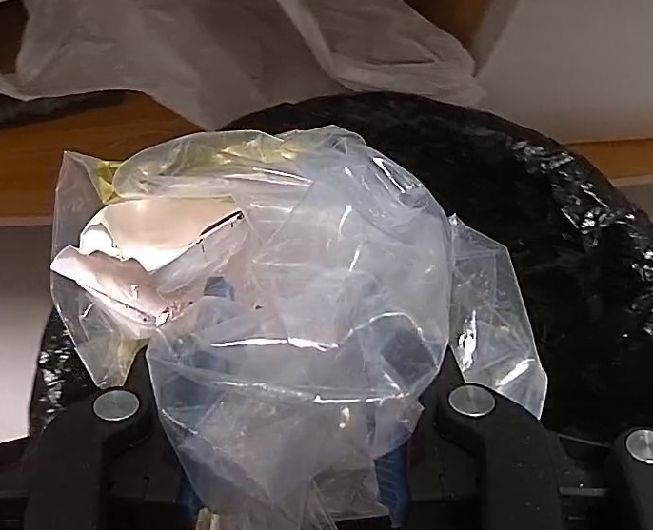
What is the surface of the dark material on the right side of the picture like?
It is shiny and wrinkled.
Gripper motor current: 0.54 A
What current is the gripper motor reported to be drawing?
The gripper motor is drawing 0.54 A.
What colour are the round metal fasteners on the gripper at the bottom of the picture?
They are silver.
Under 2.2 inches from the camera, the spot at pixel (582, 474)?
nope
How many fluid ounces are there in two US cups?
16 fluid ounces
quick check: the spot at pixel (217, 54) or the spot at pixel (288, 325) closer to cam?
the spot at pixel (288, 325)
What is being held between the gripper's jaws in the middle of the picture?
Crumpled clear plastic
